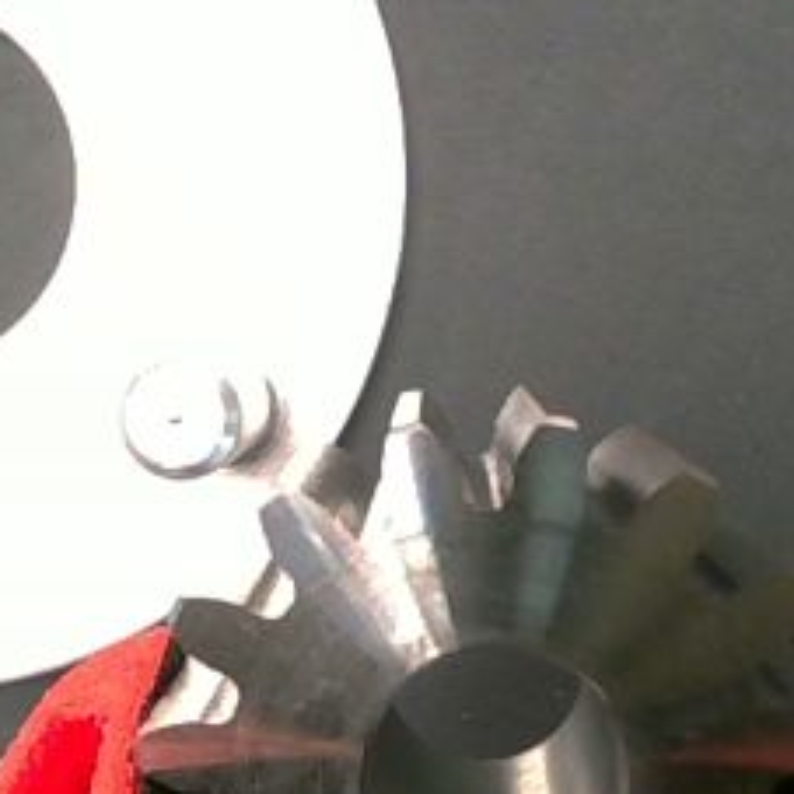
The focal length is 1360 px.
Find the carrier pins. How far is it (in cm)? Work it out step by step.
Position in the image: (183, 417)
Edges: (199, 358), (199, 477)
Size in pixels = 477 - 358 = 119 px
Actual size ~ 1.3 cm
Distance = focal length * actual size / size in pixels = 1360 * 1.3 / 119 = 14.9 cm
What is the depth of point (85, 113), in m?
0.175
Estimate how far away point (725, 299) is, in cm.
17.6
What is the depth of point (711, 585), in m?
0.078
